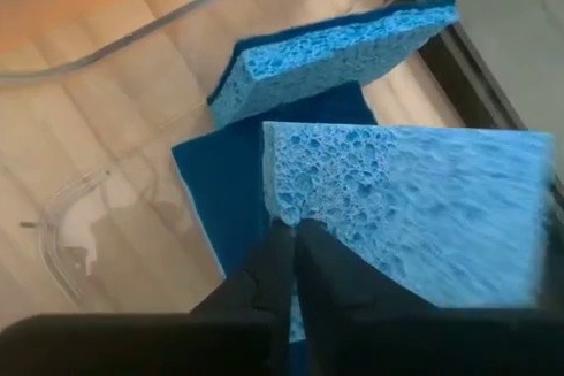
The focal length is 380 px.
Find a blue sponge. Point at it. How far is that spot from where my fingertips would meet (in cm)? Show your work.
Where the fingertips would meet: pixel (294, 236), depth ≈ 10.9 cm
Blue sponge: pixel (288, 64), depth ≈ 13.4 cm
Forward = object depth - fingertip depth = 13.4 - 10.9 = 2.5 cm
Right of the fingertips ≈ 0.0 cm
Down from the fingertips ≈ -5.7 cm
Total distance = √(forward² + right² + down²) = √(2.5² + 0.0² + (-5.7)²) = 6.2 cm
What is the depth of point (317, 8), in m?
0.22
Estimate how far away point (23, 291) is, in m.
0.15
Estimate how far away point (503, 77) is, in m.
0.22
